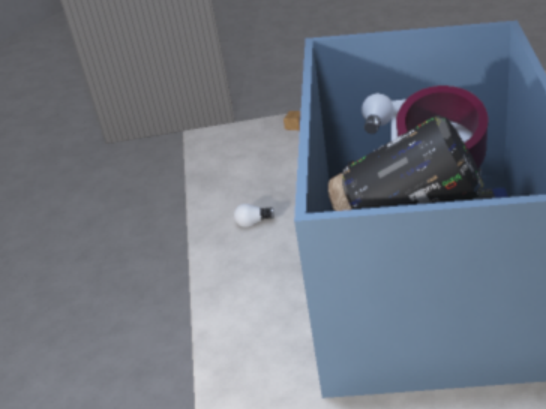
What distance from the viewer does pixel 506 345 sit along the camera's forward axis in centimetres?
69.0

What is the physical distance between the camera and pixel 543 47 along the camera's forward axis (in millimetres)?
2712

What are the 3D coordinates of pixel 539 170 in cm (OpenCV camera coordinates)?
(29.2, -3.8, 79.9)

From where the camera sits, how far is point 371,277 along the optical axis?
0.651 metres

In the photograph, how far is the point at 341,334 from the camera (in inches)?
27.28

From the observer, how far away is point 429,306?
26.26 inches

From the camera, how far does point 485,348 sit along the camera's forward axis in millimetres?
694

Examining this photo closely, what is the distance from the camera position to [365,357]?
708 millimetres

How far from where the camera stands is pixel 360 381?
0.728 m

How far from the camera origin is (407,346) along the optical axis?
698mm
